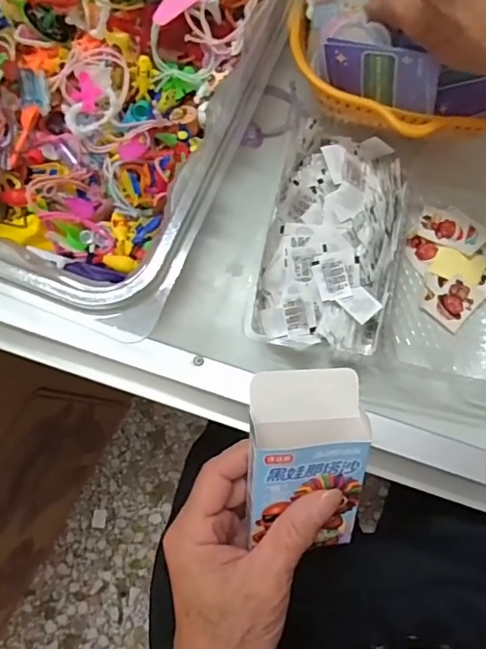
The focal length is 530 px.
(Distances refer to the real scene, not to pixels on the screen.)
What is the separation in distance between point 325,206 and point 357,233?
0.032 m

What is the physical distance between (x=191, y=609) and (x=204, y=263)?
25.3cm

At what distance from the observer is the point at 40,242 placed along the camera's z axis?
39.0 cm

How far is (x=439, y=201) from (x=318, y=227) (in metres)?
0.119

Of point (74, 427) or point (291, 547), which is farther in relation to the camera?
point (74, 427)

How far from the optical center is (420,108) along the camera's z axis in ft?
1.231

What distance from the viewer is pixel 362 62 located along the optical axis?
368 mm

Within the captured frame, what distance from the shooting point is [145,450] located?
107.8 centimetres

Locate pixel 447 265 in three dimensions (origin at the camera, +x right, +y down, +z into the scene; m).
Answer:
(0.167, -0.048, 0.421)

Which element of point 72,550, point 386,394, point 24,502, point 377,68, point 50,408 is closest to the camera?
point 377,68

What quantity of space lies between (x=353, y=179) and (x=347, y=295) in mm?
92

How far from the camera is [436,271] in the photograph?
1.385 ft

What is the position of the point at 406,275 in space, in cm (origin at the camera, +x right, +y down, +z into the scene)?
(13.5, -4.1, 42.8)

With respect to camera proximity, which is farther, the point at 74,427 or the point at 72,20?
the point at 74,427

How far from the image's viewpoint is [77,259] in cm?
39.0

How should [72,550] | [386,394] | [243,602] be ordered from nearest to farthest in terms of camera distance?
[243,602] → [386,394] → [72,550]

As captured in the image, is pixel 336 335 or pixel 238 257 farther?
pixel 238 257

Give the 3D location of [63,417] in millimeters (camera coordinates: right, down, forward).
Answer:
(-251, 130, 753)

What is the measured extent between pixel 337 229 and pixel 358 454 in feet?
0.569

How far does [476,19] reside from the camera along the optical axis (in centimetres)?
27.7

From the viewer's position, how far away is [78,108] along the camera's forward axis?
398 mm

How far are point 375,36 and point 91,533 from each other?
1000 mm

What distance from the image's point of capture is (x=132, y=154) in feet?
1.291
